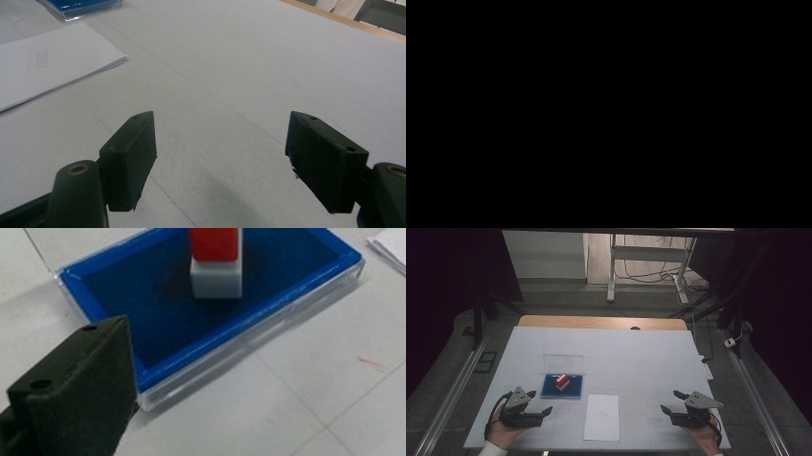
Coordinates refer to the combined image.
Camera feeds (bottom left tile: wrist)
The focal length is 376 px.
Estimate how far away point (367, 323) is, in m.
0.194
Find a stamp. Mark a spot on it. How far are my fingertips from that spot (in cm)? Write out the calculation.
Where the fingertips would meet: at (266, 358), depth ≈ 10.8 cm
Stamp: at (215, 241), depth ≈ 15.6 cm
Forward = object depth - fingertip depth = 15.6 - 10.8 = 4.8 cm
Right of the fingertips ≈ -1.9 cm
Down from the fingertips ≈ -5.1 cm
Straight-line distance = sqrt(forward^2 + right^2 + down^2) = sqrt(4.8^2 + (-1.9)^2 + (-5.1)^2) = 7.3 cm
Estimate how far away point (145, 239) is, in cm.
19.8
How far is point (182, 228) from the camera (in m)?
0.205
